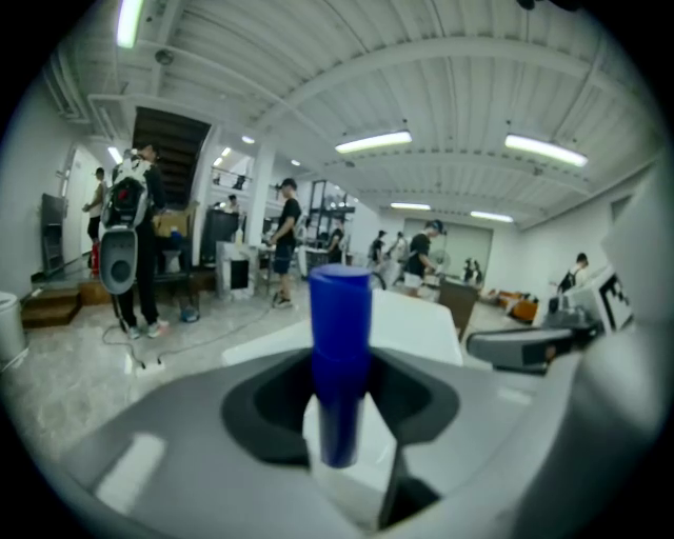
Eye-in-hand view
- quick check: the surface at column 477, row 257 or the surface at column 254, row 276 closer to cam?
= surface at column 254, row 276
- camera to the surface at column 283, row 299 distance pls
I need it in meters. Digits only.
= 2.14
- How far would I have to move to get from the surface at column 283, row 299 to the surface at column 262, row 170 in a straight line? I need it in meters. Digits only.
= 2.14
